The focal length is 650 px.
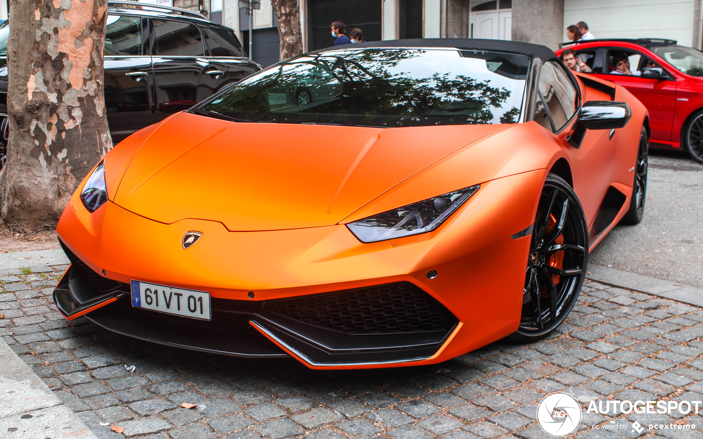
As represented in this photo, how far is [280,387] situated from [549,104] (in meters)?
2.02

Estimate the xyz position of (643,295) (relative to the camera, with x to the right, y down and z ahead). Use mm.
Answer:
(1669, 435, 3707)

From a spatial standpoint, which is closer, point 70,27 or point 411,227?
point 411,227

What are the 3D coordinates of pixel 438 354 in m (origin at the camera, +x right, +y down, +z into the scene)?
(0.31, 0.48, 2.32)

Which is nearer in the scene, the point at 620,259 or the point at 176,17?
the point at 620,259

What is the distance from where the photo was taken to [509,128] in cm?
285

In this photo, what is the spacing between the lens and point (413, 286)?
227 centimetres

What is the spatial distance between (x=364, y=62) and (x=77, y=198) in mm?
1677

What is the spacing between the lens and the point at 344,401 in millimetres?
2383

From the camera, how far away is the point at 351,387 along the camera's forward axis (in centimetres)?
249

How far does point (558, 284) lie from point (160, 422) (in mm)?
1943

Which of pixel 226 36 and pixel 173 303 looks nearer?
pixel 173 303

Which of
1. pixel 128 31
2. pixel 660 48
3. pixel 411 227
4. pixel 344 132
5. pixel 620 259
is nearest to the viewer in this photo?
pixel 411 227

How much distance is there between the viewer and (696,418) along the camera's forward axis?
2.27 meters

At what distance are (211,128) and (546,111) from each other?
167 cm

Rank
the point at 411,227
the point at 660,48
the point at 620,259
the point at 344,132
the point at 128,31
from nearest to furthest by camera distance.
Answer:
the point at 411,227, the point at 344,132, the point at 620,259, the point at 128,31, the point at 660,48

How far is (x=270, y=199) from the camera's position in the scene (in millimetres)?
2500

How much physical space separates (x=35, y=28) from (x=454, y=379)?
3.88 m

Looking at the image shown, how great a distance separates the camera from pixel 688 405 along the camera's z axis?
93.4 inches

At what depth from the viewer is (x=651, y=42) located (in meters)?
8.80

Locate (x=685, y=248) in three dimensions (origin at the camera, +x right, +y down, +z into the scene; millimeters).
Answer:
(2385, 210, 4621)

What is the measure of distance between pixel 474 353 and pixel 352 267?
2.95 feet

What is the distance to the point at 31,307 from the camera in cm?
324
